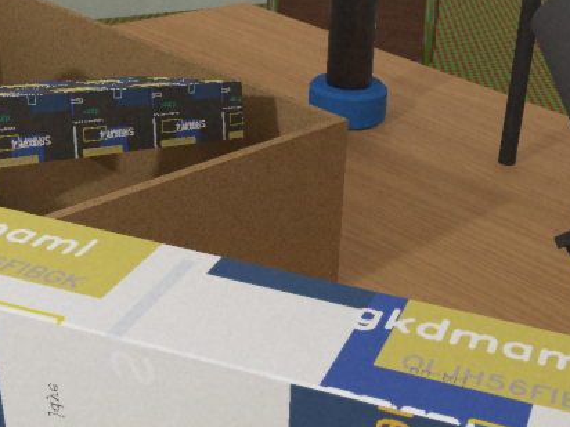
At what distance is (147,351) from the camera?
27.0 cm

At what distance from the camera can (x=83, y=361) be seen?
280mm

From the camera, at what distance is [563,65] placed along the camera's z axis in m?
0.44

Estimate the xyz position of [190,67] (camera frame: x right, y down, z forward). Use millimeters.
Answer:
(-65, -101, 689)

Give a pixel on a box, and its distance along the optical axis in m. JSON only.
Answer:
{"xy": [54, 119], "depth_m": 0.518}

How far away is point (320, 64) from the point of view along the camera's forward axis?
1.08 m

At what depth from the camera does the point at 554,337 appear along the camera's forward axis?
276mm

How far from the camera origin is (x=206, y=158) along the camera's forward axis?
2.320 feet

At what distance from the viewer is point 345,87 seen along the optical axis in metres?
0.90

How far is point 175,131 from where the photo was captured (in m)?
0.57
